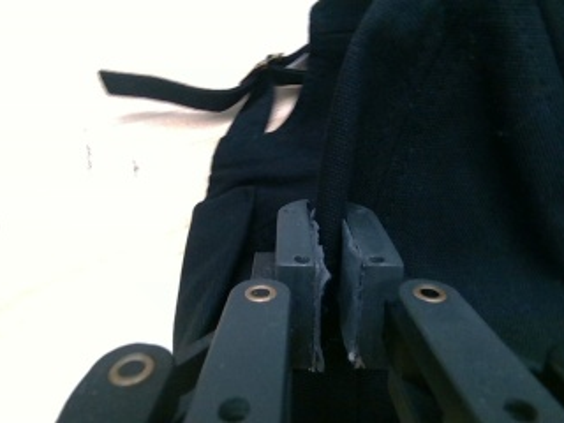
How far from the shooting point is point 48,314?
0.483ft

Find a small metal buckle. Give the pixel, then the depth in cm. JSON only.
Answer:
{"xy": [267, 60], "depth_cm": 21.4}

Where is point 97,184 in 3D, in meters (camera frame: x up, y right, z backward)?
(0.013, -0.086, -0.178)

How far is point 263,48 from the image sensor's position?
0.23m

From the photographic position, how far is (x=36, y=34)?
24.1cm

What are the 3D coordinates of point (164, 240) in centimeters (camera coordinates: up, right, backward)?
(-1.2, -5.0, -16.2)

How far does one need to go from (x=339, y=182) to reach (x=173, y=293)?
0.275 ft

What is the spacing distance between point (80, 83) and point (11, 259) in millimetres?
108

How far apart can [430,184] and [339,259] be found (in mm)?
58

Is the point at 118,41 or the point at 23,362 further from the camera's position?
the point at 118,41

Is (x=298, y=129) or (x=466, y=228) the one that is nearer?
(x=466, y=228)

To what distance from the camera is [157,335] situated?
0.14 meters

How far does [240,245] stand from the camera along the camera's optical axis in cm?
14.4

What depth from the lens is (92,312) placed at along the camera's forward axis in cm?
14.7

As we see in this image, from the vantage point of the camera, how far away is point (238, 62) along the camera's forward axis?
0.718 feet

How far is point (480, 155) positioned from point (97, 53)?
217 millimetres

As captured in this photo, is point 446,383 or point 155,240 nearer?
point 446,383

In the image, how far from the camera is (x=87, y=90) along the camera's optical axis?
0.21m
